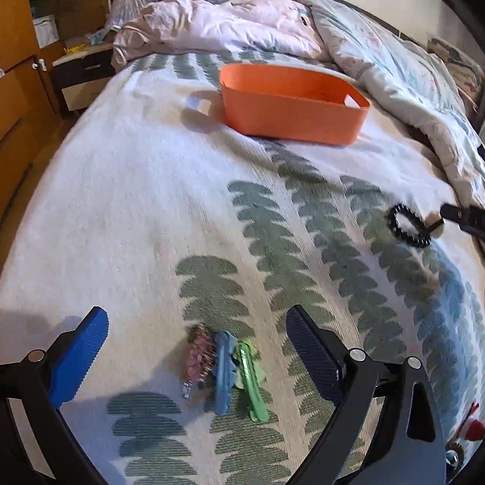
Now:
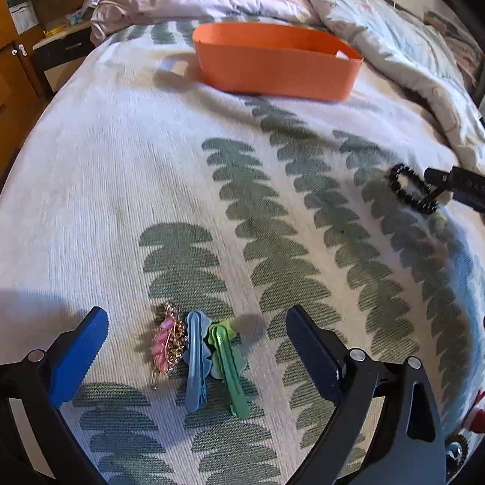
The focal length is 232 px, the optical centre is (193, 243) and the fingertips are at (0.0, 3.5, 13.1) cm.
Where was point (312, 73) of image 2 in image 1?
[324, 120]
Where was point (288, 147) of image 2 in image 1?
[301, 191]
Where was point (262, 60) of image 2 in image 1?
[280, 107]
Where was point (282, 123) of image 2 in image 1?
[297, 170]
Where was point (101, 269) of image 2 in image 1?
[141, 292]
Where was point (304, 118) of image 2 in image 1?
[316, 164]
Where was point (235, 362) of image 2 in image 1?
[255, 374]
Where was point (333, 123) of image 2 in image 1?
[341, 168]
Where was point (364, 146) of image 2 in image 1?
[367, 189]
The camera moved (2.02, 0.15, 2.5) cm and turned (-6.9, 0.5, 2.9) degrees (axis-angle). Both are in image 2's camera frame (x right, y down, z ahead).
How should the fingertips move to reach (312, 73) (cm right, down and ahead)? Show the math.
In image 1: (324, 120)
Lens distortion: too large to triangulate
Estimated depth ≈ 16.9 cm
Right of the camera ≈ 12.5 cm
Down from the camera ≈ -17.7 cm
Offset = (right, down, depth) - fingertips = (12.5, -17.7, 16.9) - (0.0, 3.5, 13.1) = (12.5, -21.2, 3.8) cm
Would the fingertips close on that exact spot? no
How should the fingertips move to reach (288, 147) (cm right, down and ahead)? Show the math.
In image 1: (301, 191)
Lens distortion: significant, but it mostly cancels in the depth
Corrected for the turn = (301, 191) rotated by (6.9, -0.5, -2.9) degrees = (299, 155)
Parallax in x = 299 - 288 = 11 px
Pixels from centre = 299 - 193 = 106 px
Depth = (focal length × move right - pixels from centre × move ahead) / parallax = (232 × 2.02 - 106 × 2.5) / 11 = (468.64 - 265) / 11 = 203.64 / 11 = 18.5 cm
Right of the camera ≈ 8.6 cm
Down from the camera ≈ -8.8 cm
Offset = (right, down, depth) - fingertips = (8.6, -8.8, 18.5) - (0.0, 3.5, 13.1) = (8.6, -12.3, 5.4) cm
Would the fingertips close on that exact spot? no
